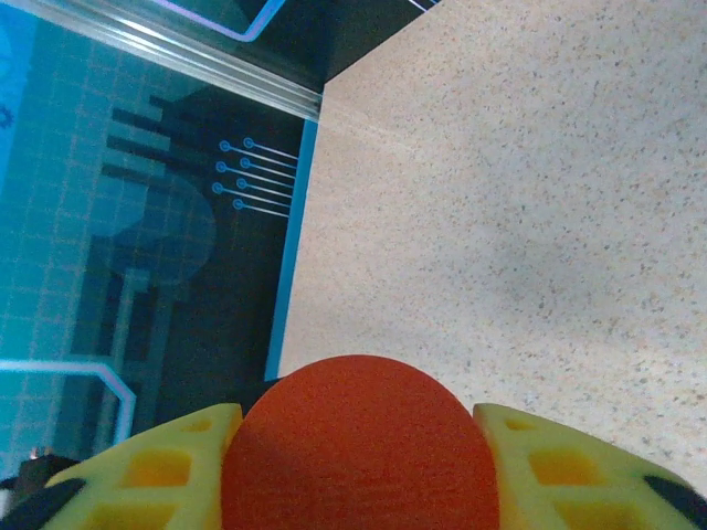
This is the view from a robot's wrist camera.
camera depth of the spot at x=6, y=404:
57.3 centimeters
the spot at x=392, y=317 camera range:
48.1 centimeters
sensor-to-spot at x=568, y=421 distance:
29.9 centimeters
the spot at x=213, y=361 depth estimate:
72.3 centimeters
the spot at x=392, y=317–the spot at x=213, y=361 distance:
38.3 centimeters
